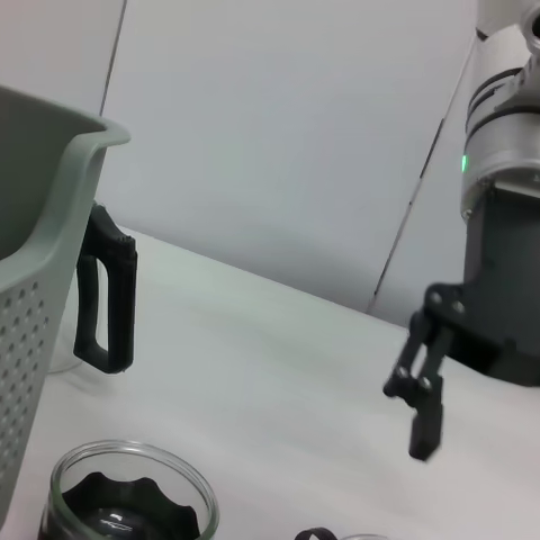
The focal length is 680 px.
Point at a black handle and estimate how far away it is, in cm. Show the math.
Location: (106, 244)
Opposite edges: (102, 371), (109, 215)
Size in pixels = sqrt((109 - 102)^2 + (371 - 215)^2) = 156 px
Physical size: about 10.5 cm
Depth = focal length * physical size / size in pixels = 680 * 10.5 / 156 = 45.8 cm
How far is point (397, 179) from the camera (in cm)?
80.1
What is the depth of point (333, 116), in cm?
80.2
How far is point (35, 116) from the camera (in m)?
0.303
